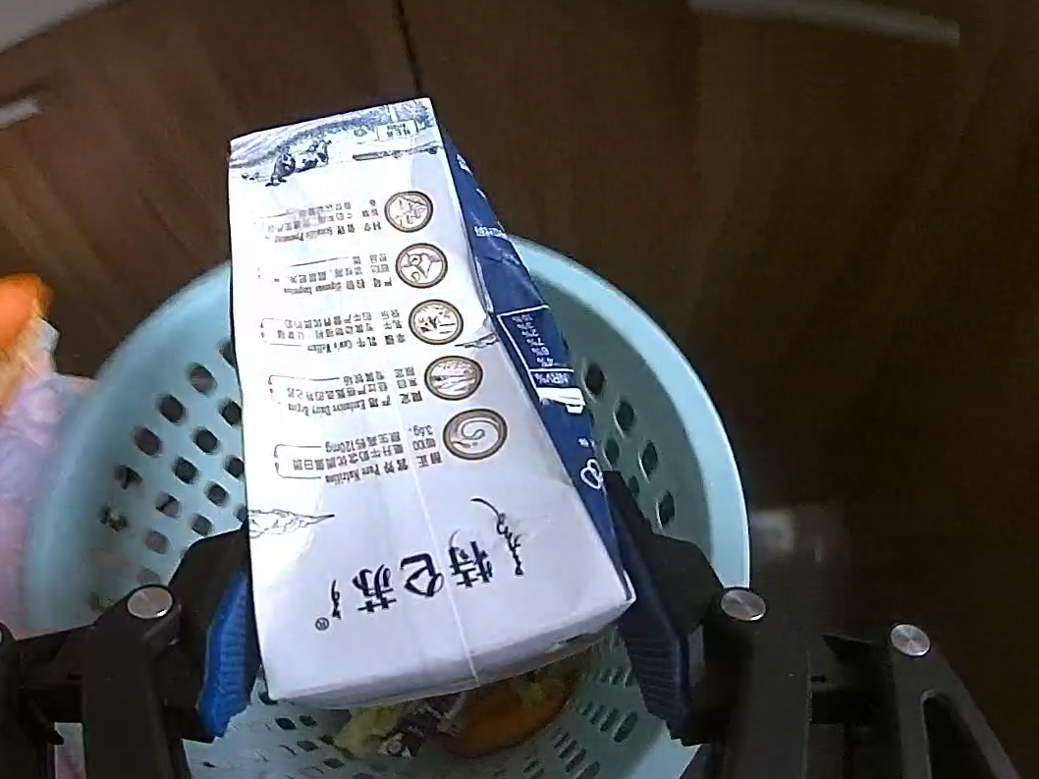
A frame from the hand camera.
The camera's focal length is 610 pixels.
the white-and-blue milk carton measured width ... 2.3 inches
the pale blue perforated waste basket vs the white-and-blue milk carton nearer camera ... The white-and-blue milk carton
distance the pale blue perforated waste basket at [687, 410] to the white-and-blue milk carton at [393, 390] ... 4.9 inches
